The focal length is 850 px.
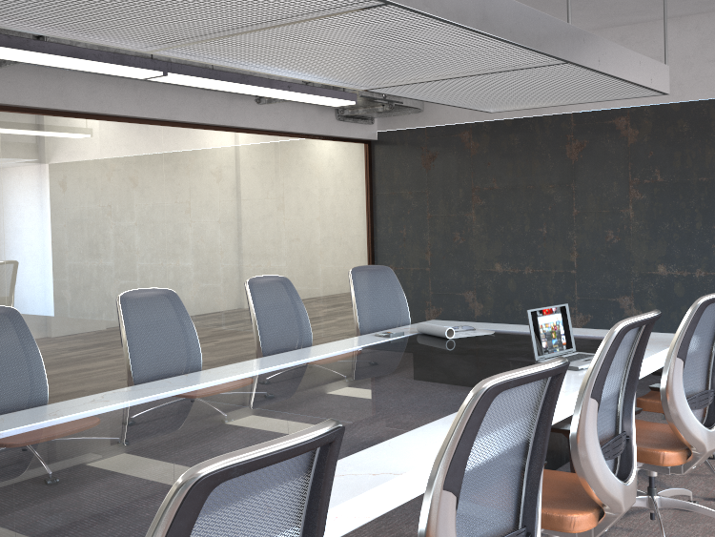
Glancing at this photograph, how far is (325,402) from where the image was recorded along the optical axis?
362cm

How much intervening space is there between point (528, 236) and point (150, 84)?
418 centimetres

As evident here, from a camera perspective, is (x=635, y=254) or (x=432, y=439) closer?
(x=432, y=439)

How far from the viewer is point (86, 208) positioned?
7097 mm

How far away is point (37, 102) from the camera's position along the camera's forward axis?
6586 millimetres

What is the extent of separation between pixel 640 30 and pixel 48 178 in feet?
18.5

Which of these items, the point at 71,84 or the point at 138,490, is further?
the point at 71,84

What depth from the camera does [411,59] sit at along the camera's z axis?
423 centimetres

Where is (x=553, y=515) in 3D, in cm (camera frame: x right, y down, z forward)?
(69, 87, 299)

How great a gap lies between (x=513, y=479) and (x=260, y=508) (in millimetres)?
941

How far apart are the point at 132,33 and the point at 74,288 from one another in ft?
12.9

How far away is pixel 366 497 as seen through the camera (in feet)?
7.92

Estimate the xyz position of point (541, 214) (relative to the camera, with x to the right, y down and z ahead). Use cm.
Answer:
(196, -58, 891)

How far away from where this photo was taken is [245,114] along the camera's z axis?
27.5 ft

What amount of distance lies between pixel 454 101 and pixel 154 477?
154 inches

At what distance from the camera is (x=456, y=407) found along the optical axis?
3.42 meters

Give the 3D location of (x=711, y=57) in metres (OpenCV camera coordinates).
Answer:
(3.33, -1.98, 7.75)

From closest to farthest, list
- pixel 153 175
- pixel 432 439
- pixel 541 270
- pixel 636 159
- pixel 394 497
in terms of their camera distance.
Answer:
pixel 394 497 < pixel 432 439 < pixel 153 175 < pixel 636 159 < pixel 541 270

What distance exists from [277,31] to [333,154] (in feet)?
20.1

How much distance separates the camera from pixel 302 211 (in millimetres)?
9257

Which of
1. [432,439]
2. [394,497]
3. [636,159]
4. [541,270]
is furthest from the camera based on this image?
[541,270]

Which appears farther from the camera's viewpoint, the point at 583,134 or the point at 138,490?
the point at 583,134

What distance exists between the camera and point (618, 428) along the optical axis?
10.7 ft
